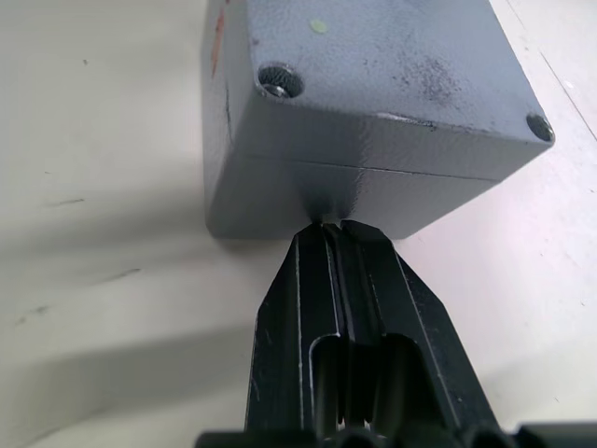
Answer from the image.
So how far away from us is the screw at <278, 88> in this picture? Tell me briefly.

Somewhere near 2.3 inches.

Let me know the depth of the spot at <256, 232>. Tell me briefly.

That's 4.0 inches.

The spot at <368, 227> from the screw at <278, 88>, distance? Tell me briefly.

It comes to 1.8 inches.

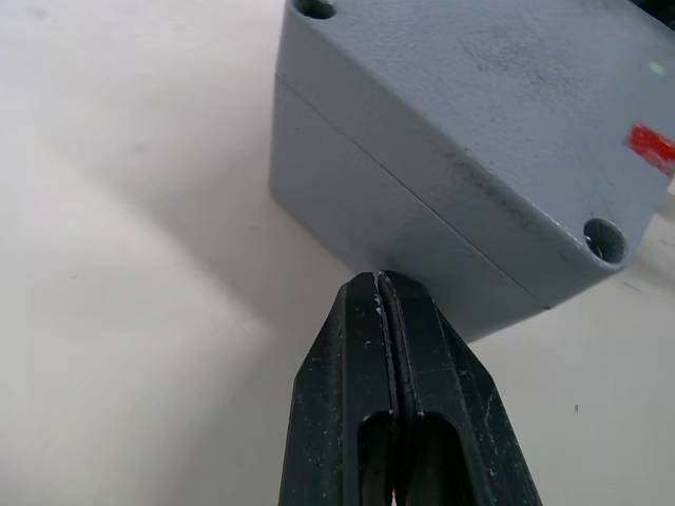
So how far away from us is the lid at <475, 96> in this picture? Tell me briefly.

Somewhere near 2.8 inches.

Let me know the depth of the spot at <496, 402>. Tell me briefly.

That's 2.4 inches.

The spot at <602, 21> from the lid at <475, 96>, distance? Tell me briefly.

It comes to 1.8 inches.

